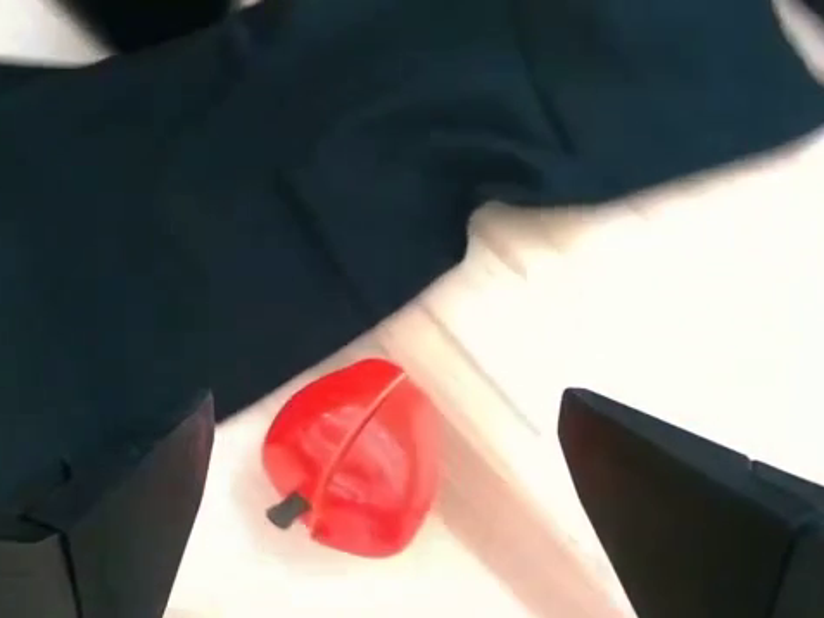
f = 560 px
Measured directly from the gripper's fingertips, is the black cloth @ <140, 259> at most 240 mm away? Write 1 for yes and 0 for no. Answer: 1
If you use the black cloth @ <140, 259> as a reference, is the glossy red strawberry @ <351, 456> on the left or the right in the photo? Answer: Right.
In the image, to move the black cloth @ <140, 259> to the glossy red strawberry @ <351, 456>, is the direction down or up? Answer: Down.
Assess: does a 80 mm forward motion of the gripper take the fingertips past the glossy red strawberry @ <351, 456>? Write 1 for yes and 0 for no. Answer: 1
